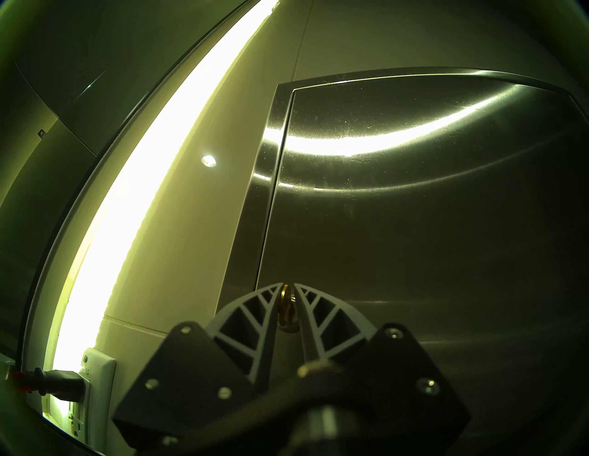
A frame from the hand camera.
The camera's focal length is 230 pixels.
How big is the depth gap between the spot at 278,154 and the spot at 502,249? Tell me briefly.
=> 9.3 cm more distance.
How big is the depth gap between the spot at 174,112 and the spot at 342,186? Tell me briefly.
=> 12.8 cm more distance.
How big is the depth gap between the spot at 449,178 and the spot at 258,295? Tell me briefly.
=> 4.7 cm more distance.
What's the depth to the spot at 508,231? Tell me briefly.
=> Roughly 12.3 cm.
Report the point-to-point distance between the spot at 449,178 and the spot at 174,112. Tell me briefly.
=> Close to 34.7 cm.
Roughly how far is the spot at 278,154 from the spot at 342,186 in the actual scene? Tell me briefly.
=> Looks like 7.4 cm.
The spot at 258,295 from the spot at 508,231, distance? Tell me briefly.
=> 16.0 cm
